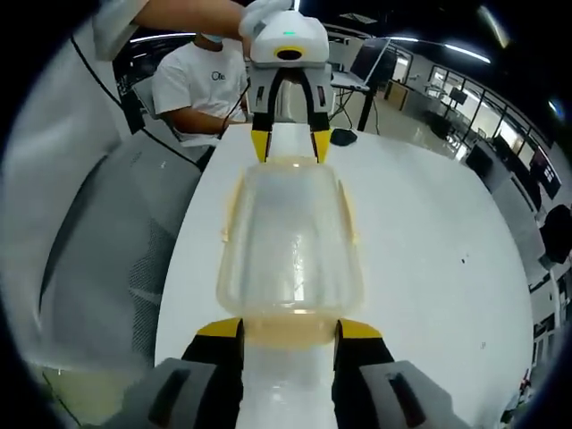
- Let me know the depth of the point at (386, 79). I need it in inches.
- approx. 127.7 in
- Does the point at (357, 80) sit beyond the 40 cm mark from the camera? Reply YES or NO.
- YES
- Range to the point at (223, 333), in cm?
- approx. 8.4 cm
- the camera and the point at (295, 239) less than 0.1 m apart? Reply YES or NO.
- NO
